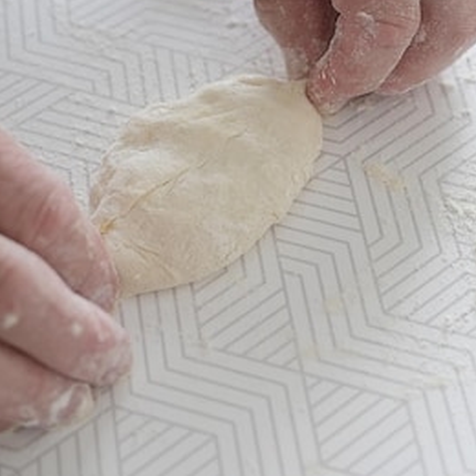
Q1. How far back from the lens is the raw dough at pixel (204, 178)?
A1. 72.0 centimetres.

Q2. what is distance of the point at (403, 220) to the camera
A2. 72.7 centimetres.

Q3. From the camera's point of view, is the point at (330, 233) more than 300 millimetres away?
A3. Yes.

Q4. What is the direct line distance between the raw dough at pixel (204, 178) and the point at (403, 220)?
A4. 8.1 centimetres.

